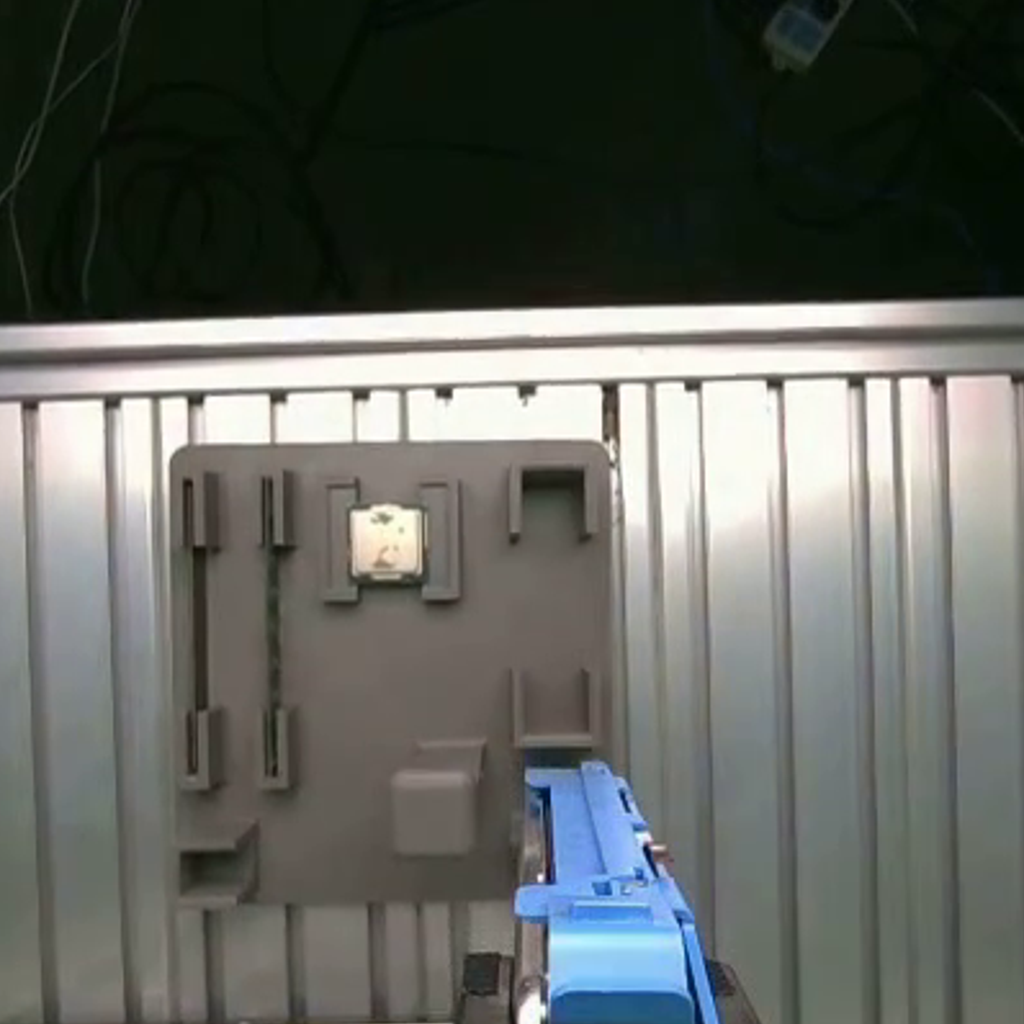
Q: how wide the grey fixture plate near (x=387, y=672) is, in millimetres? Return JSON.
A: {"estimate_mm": 202}
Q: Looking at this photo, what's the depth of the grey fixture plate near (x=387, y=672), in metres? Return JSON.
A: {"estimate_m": 0.477}
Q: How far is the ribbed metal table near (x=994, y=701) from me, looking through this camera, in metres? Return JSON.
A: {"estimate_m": 0.490}
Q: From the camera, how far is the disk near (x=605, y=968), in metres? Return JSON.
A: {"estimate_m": 0.118}
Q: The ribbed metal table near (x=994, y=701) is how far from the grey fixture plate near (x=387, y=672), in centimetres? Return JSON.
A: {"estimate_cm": 29.2}
